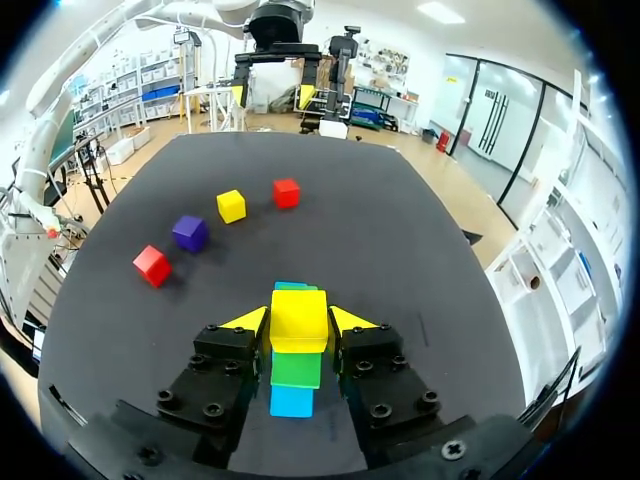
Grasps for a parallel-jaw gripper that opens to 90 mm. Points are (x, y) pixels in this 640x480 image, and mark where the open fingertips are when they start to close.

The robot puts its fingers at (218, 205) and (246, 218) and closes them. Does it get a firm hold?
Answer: Yes

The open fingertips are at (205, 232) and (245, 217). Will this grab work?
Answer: No

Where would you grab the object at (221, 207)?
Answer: [[214, 218], [248, 204]]

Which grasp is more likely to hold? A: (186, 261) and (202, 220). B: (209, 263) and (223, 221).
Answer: A

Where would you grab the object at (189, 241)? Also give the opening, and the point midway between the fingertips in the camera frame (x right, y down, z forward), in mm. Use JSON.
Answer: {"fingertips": [[174, 260], [211, 218]], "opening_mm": 80, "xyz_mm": [-140, 7, 238]}

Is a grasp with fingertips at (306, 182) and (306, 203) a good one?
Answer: No

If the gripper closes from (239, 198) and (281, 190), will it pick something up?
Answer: No

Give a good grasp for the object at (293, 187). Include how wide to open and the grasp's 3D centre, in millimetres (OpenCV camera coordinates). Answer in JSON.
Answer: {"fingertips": [[269, 200], [300, 194]], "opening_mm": 52, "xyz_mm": [-31, -53, 316]}

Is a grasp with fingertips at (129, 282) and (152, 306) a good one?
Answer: No

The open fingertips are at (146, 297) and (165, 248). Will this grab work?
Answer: Yes

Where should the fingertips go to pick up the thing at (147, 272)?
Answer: [[136, 295], [173, 248]]

